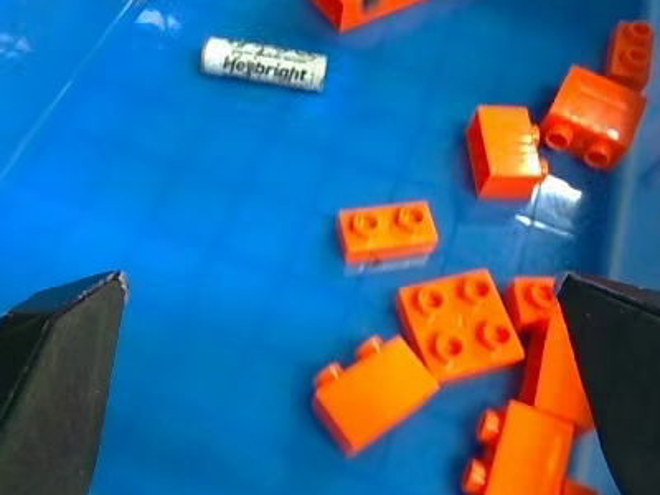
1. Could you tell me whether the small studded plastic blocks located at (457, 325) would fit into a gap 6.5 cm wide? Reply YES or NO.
YES
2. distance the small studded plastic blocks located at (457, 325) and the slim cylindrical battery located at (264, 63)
about 11.1 cm
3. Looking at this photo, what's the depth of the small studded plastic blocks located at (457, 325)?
about 18.0 cm
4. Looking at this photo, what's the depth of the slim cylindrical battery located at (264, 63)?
about 22.4 cm
